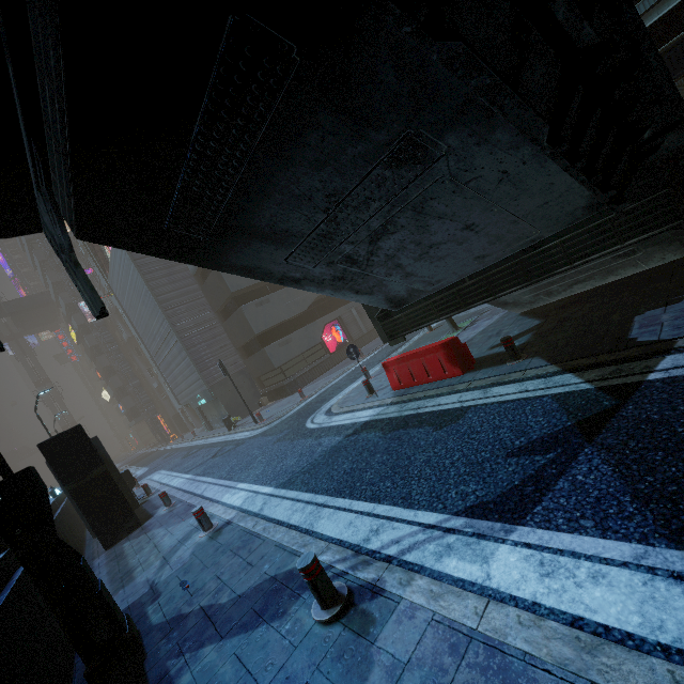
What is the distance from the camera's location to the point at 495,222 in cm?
479

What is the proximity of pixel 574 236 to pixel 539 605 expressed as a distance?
15.3 ft

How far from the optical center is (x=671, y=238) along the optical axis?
727 cm

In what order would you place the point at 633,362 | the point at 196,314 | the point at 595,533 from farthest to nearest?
the point at 196,314
the point at 633,362
the point at 595,533

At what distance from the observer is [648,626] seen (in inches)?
87.8

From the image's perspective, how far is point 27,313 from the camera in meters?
50.4

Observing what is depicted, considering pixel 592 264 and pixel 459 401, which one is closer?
pixel 459 401

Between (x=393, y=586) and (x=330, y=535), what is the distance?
1727mm

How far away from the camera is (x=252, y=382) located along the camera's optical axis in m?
24.8

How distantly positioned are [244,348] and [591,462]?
920 inches

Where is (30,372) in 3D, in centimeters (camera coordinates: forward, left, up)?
(5875, 5352, -523)

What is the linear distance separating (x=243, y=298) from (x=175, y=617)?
65.2ft

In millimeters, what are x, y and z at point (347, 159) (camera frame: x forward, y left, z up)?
(3566, -61, 1900)

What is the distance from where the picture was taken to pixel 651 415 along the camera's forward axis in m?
3.94

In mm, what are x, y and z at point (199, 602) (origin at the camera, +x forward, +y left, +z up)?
(5215, 2176, -3968)

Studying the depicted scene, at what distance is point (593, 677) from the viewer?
2.10 m

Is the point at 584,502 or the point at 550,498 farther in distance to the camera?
the point at 550,498

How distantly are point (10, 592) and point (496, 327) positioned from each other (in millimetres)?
12136

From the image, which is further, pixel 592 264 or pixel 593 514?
pixel 592 264

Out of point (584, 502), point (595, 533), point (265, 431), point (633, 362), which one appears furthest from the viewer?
point (265, 431)

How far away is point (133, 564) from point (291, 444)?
4.86 meters

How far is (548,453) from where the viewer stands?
4234mm

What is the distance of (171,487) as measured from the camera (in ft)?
47.2
